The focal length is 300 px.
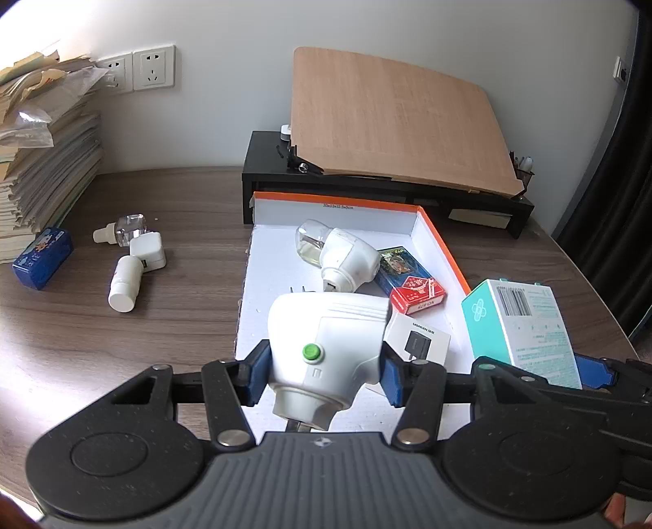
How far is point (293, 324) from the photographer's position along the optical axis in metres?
0.13

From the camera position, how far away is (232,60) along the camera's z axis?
1.335 ft

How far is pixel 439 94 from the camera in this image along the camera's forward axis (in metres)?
0.44

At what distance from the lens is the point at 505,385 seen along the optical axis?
82 millimetres

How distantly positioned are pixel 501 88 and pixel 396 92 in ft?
0.95

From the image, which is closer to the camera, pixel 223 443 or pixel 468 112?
pixel 223 443

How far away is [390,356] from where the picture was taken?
118 millimetres

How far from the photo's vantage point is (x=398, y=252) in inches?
14.21

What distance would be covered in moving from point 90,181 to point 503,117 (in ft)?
2.89

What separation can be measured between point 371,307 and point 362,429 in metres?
0.14

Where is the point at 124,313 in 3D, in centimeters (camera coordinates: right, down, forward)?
(-20.6, 3.7, 26.2)

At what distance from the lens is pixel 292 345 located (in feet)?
0.41

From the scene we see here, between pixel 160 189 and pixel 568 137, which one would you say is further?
pixel 568 137

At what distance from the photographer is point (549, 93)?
473 mm

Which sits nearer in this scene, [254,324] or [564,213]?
[254,324]

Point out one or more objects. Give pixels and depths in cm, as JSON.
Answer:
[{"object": "orange-edged box", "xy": [442, 248], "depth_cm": 33.8}]

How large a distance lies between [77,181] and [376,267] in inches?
20.24

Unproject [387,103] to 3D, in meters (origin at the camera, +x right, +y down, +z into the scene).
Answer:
(0.096, -0.272, 0.409)
